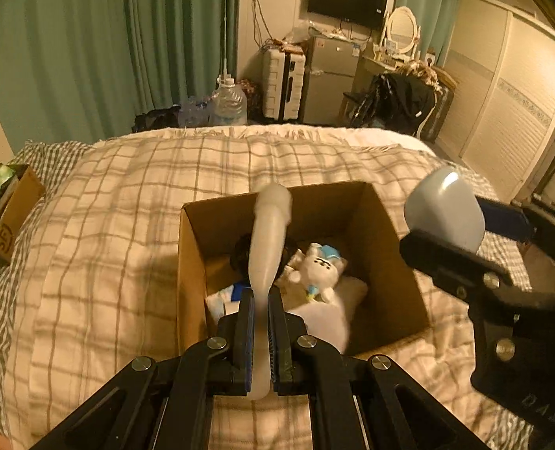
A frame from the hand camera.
open box position in the image: column 393, row 248
sensor-to-surface at column 456, row 331 distance: 10.8 inches
